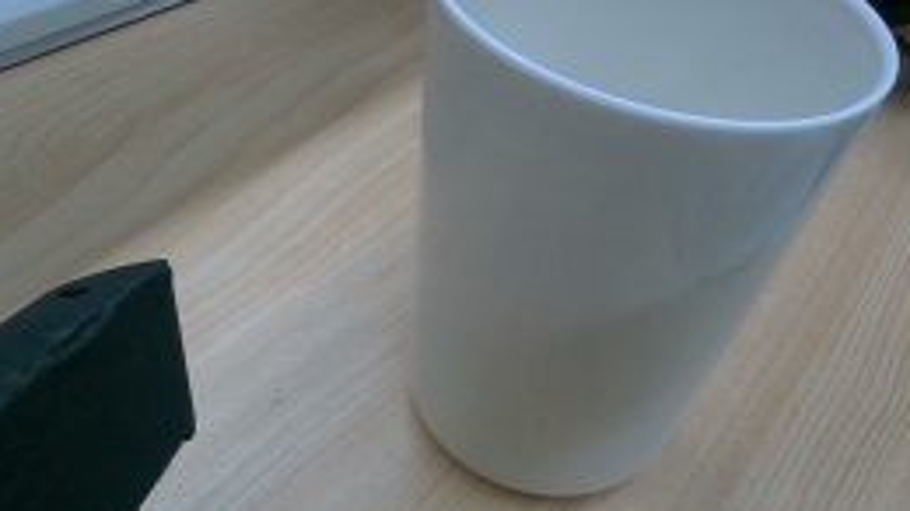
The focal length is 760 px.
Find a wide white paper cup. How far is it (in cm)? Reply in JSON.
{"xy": [659, 68], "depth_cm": 15.5}
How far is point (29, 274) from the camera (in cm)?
19.0
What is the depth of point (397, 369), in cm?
18.8
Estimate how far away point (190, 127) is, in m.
0.239
